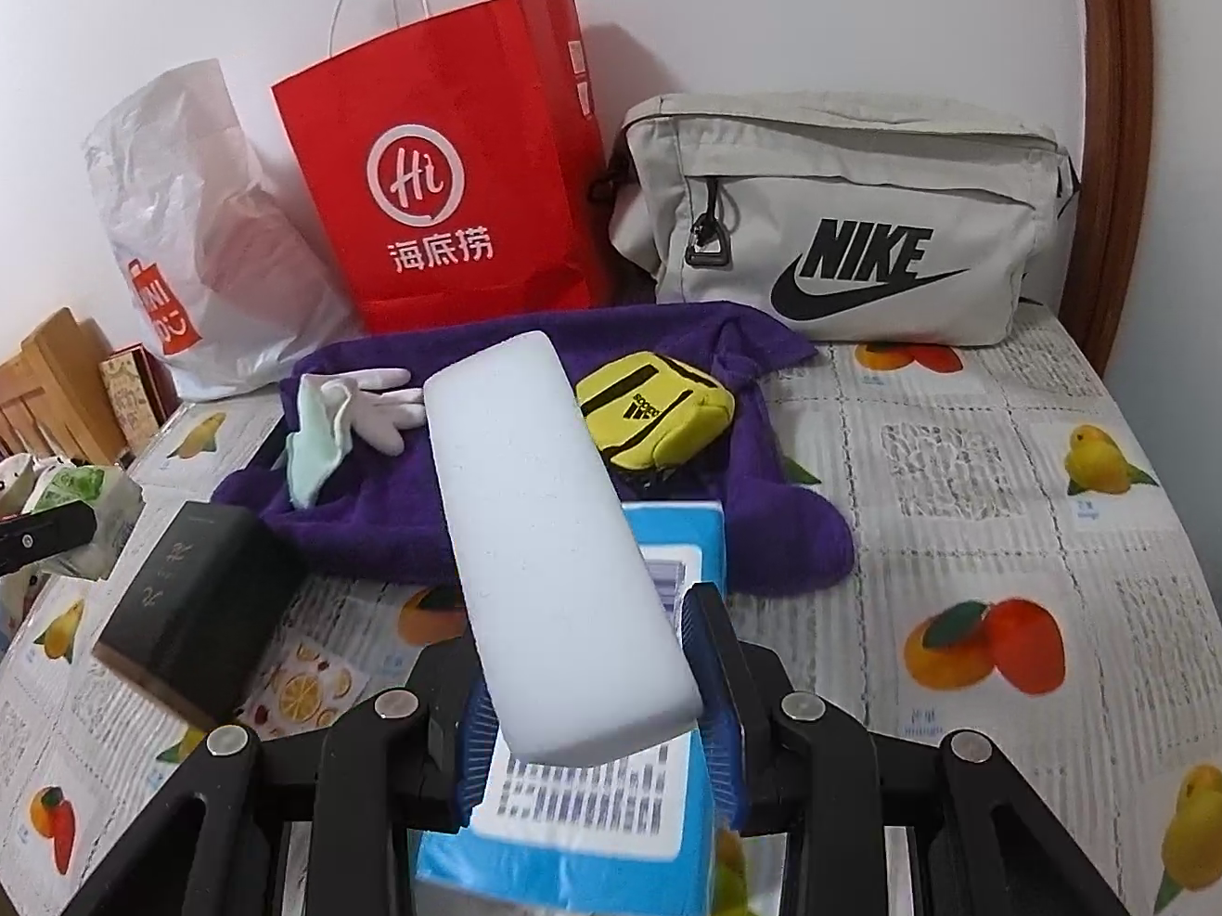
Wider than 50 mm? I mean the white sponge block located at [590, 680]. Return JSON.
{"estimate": false}
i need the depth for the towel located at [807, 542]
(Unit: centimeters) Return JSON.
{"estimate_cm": 25.5}
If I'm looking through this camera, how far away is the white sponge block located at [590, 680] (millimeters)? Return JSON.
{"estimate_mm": 81}
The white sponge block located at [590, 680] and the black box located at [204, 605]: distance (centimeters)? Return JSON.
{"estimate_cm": 25.6}
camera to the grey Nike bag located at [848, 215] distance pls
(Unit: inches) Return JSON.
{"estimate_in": 13.0}
